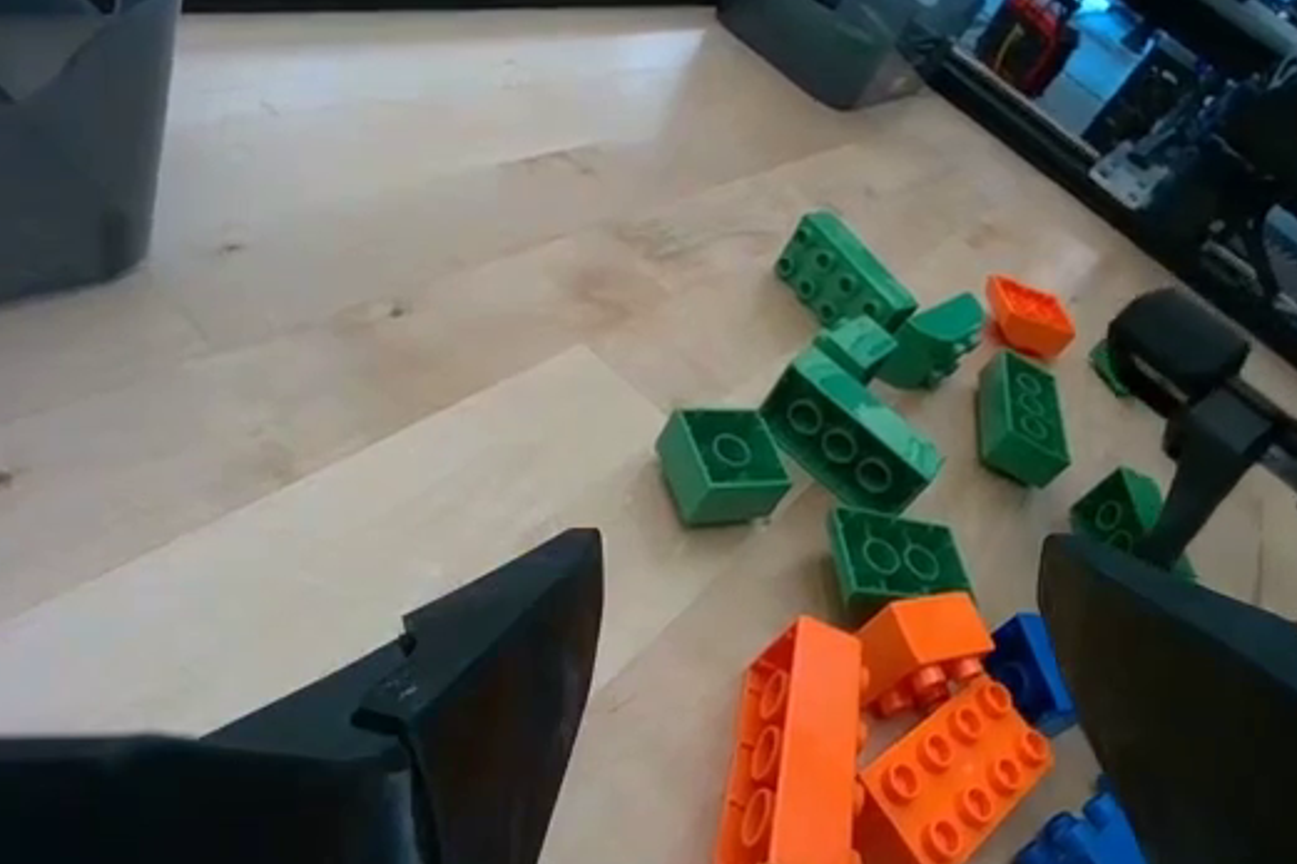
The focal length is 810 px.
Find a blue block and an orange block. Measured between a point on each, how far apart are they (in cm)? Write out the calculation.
Blue block: at (1021, 663), depth ≈ 24.8 cm
Orange block: at (790, 810), depth ≈ 17.7 cm
Difference in the image plane ≈ 7.7 cm
Depth difference = 24.8 − 17.7 = 7.1 cm
Distance = √(difference in the image plane² + depth difference²) = √(7.7² + 7.1²) = 10.5 cm
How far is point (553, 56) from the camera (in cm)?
43.2
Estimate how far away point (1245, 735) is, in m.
0.07
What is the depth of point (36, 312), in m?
0.21
